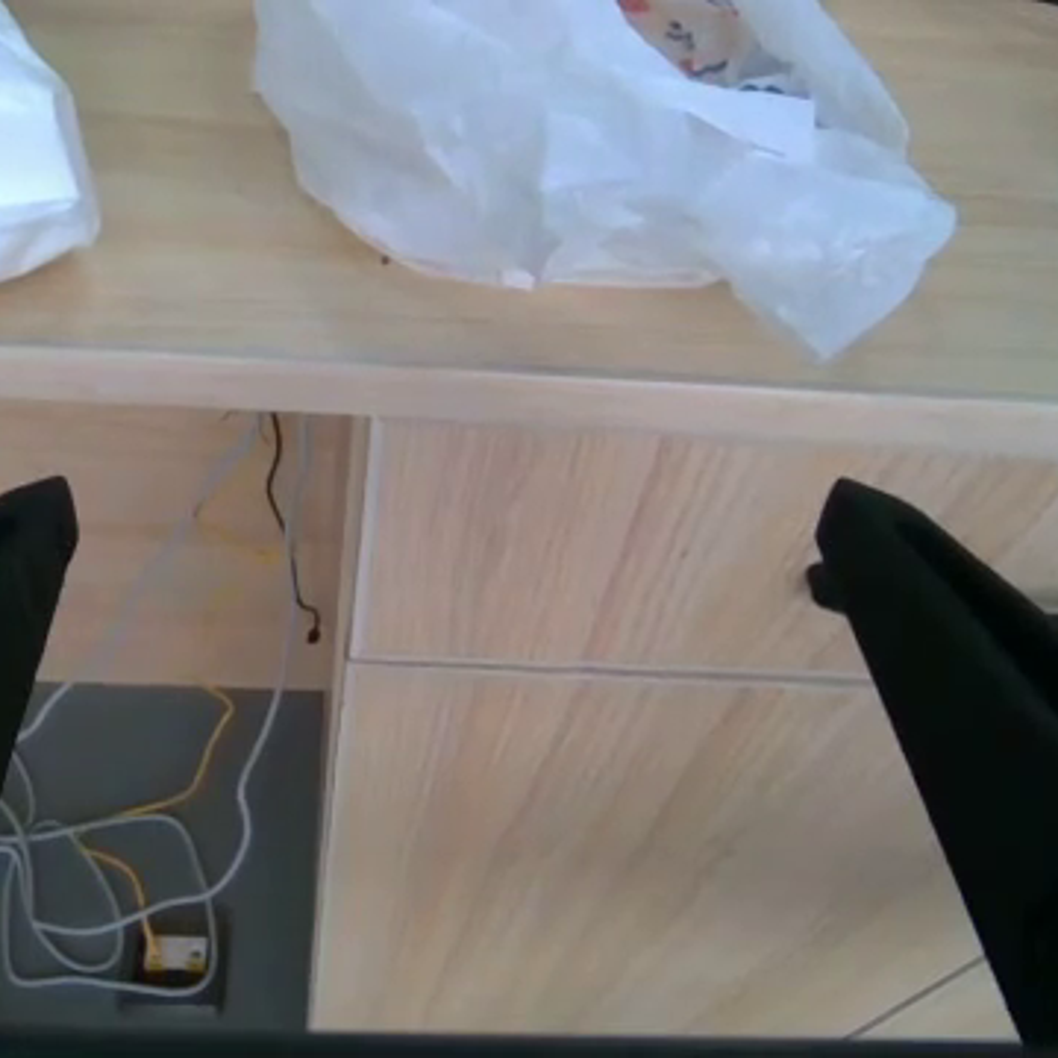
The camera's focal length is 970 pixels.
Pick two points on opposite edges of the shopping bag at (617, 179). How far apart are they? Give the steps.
Physical size ≈ 19.0 cm
Edge pixels: (298, 179), (921, 179)
Apparent size = 921 - 298 = 623 px
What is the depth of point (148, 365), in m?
0.274
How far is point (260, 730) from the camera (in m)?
1.263
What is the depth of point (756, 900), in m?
0.569
